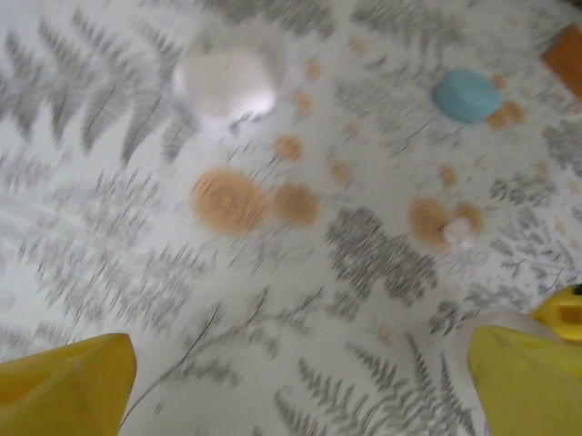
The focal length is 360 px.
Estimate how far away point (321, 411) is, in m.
0.175
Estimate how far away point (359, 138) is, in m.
0.258
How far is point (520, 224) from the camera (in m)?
0.300
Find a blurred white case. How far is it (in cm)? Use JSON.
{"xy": [225, 84], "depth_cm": 20.0}
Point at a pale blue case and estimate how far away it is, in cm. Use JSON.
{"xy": [466, 95], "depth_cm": 29.4}
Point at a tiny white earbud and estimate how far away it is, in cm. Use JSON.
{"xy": [457, 232], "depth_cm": 24.6}
